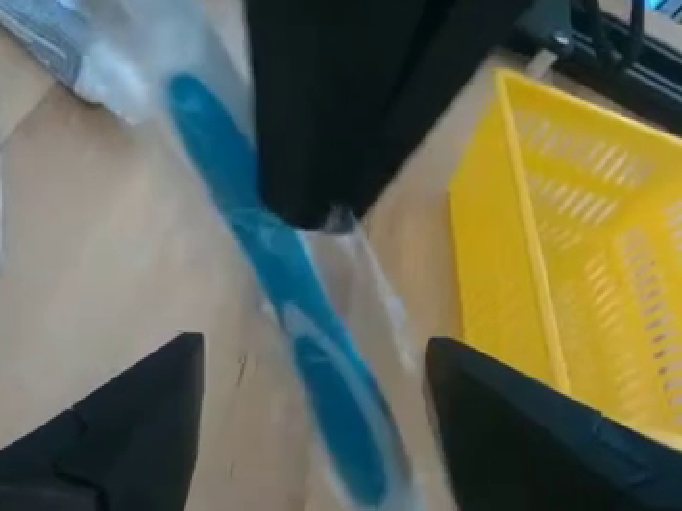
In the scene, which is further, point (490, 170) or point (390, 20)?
point (490, 170)

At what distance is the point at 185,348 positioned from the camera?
0.095m

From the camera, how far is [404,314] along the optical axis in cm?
24.2

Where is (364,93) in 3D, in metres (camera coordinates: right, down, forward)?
(0.002, -0.019, 0.073)

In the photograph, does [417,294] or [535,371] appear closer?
[535,371]

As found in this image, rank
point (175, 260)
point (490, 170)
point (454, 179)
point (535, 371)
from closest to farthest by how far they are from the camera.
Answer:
point (535, 371)
point (175, 260)
point (490, 170)
point (454, 179)

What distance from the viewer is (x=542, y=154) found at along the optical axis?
28.6cm

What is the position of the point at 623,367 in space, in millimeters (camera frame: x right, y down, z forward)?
(116, 47, 273)

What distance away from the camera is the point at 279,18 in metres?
0.074

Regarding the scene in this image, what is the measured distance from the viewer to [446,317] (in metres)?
0.250

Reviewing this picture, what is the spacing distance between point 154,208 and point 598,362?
18.9 cm

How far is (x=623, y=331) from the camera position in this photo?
0.285m

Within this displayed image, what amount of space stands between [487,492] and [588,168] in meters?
0.236

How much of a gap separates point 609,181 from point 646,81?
0.507 feet

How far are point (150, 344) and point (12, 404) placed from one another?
0.043 metres

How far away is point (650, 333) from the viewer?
0.919 ft

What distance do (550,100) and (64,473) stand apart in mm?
255

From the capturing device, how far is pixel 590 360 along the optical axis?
26.9 cm

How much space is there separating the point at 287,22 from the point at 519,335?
0.151 m

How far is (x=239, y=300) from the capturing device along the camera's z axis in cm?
21.2

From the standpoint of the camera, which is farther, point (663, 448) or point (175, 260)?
point (175, 260)

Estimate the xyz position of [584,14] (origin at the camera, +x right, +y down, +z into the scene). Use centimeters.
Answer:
(15.3, -15.3, 41.3)

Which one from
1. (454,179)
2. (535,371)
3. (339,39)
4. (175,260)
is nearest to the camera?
(339,39)
